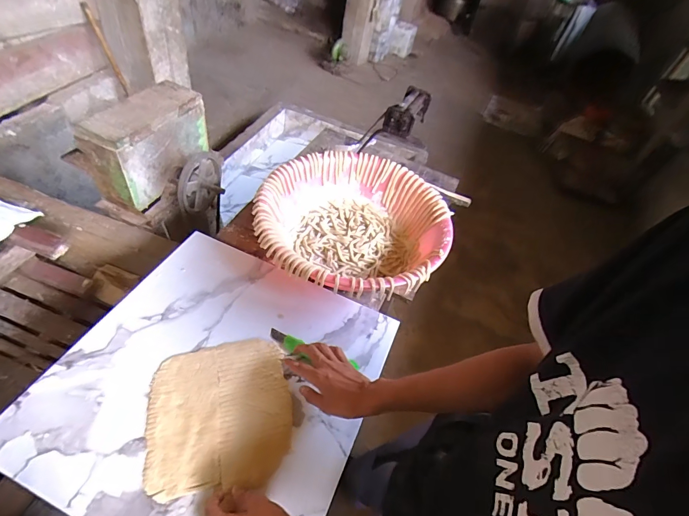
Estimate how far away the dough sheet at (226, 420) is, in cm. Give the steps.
Opposite edges: (223, 343), (223, 488)
Physical size ≈ 23.5 cm
Size in the image = 488 - 343 = 145 px
Focal length ≈ 360 px
Depth = focal length · physical size / size in the image = 360 · 23.5 / 145 = 58.3 cm
